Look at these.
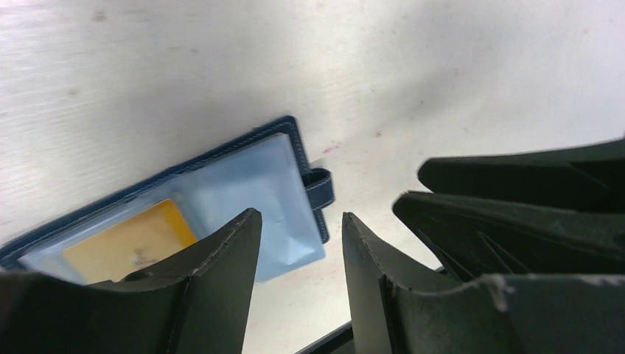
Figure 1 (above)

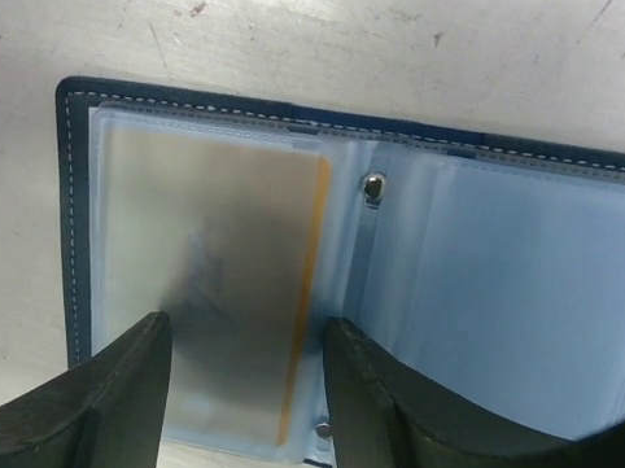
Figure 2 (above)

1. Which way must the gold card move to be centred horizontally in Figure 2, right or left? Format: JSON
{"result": "right"}
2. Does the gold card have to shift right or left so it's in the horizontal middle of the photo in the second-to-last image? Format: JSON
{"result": "right"}
